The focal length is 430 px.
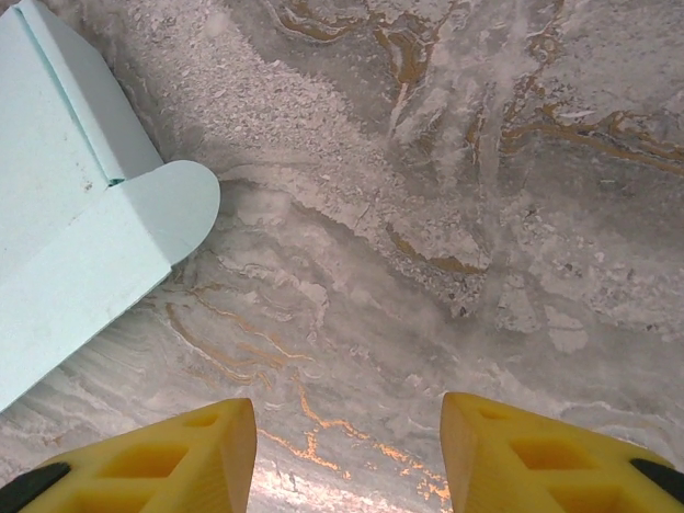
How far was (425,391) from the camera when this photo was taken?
0.512 ft

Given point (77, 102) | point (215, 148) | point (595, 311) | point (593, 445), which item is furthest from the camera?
point (215, 148)

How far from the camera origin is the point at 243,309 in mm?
180

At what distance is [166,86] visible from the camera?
203 mm

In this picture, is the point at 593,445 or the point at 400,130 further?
the point at 400,130

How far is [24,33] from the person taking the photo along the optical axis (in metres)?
0.176

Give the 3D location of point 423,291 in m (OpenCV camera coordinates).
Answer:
(0.030, 0.013, 0.160)

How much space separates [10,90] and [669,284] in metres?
0.259

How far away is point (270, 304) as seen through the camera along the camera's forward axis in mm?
177

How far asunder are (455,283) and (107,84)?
17.6 cm

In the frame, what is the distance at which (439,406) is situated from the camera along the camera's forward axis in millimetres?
154

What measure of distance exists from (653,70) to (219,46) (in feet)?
0.573

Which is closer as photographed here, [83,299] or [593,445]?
[593,445]

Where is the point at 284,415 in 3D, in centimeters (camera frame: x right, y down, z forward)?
(-2.3, 6.4, 17.1)

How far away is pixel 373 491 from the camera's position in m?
0.158

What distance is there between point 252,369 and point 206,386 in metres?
0.023

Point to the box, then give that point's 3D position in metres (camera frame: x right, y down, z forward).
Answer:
[53, 216], at (-0.109, -0.015, 0.161)

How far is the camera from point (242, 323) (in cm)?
18.0
